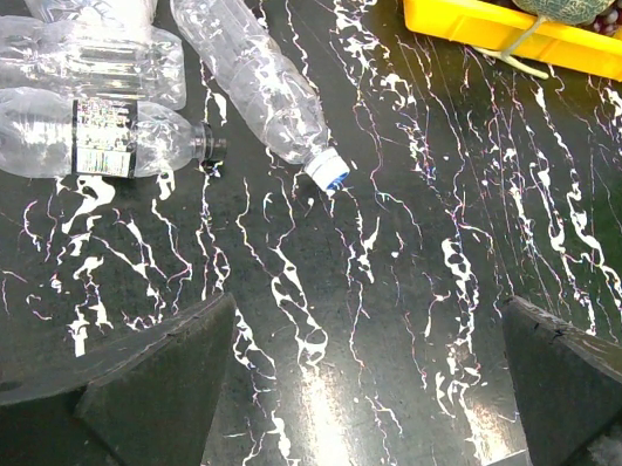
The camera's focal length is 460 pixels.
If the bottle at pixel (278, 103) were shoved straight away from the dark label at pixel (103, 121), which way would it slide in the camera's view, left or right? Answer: right
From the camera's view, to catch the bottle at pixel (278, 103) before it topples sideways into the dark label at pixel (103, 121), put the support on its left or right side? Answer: left
